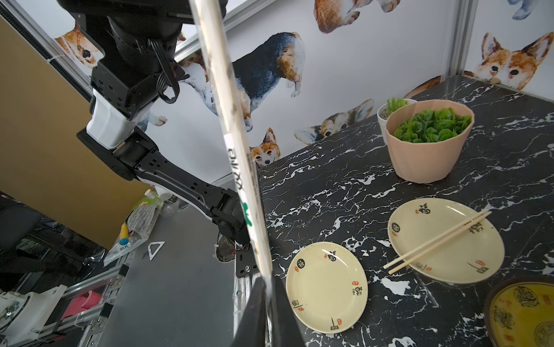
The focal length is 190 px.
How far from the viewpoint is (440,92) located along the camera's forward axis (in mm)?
583

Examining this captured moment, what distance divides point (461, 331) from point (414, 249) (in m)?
0.105

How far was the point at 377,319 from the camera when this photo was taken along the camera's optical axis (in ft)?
1.022

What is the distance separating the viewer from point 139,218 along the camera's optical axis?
0.714m

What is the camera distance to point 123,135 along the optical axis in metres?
0.288

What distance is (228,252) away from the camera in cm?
52.4

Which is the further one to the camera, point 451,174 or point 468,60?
point 468,60

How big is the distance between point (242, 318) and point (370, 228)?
0.413 meters

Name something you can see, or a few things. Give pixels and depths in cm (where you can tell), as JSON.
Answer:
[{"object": "pink plant pot", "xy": [428, 156], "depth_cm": 35.9}, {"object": "small white pot", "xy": [382, 116]}]

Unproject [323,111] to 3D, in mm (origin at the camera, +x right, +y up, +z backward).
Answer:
(190, 208, -675)

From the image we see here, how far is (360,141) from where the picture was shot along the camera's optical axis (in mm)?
590

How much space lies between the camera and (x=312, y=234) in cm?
45.7

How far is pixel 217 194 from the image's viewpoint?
17.25 inches

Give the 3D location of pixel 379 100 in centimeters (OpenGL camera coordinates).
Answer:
(38.5, 24.5, -67.4)

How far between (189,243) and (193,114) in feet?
1.261

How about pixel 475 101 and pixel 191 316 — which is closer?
pixel 191 316

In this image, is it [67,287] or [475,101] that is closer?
[475,101]

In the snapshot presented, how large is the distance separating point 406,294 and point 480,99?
1.726 ft
